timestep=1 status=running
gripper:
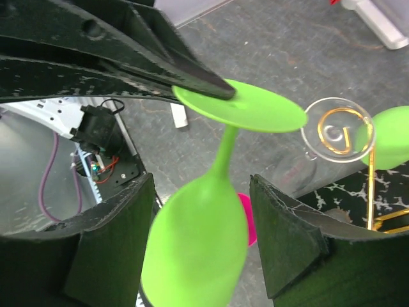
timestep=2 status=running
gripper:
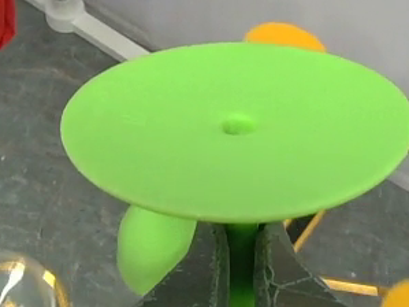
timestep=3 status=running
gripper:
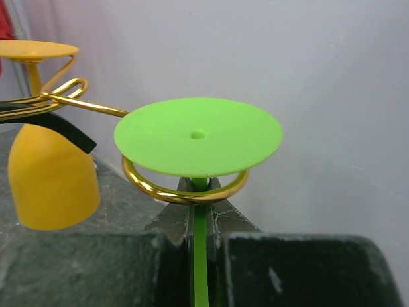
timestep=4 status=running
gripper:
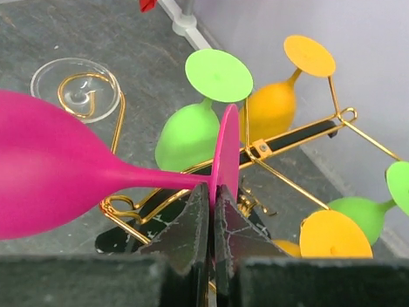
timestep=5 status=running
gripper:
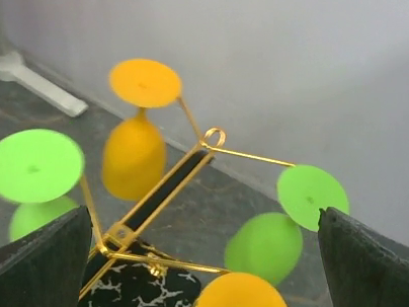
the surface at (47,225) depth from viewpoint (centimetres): 12.2
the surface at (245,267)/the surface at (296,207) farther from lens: surface at (245,267)
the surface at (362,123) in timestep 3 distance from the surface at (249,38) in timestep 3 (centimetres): 14.3
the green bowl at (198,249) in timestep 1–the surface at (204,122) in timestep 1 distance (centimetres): 45.9
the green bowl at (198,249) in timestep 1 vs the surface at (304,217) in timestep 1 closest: surface at (304,217) in timestep 1
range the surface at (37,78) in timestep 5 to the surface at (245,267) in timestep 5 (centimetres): 54.2
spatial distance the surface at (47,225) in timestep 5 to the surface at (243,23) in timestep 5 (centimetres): 45.5
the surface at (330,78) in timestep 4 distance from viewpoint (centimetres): 43.3
